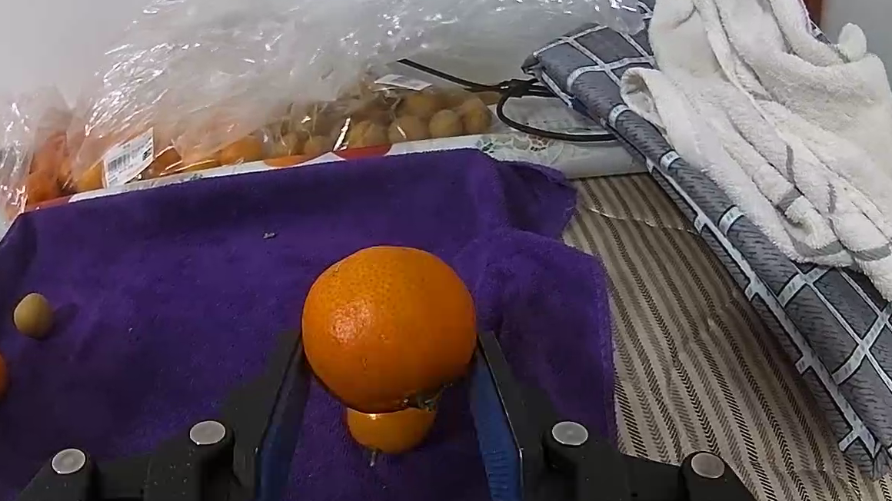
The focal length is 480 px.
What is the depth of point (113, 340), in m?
0.220
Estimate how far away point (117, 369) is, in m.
0.204
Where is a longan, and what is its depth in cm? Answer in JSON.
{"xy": [34, 315], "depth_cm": 21.8}
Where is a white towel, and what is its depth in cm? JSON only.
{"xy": [787, 115], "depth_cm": 15.8}
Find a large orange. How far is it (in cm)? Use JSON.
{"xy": [389, 323], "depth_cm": 9.6}
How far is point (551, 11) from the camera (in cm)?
23.3
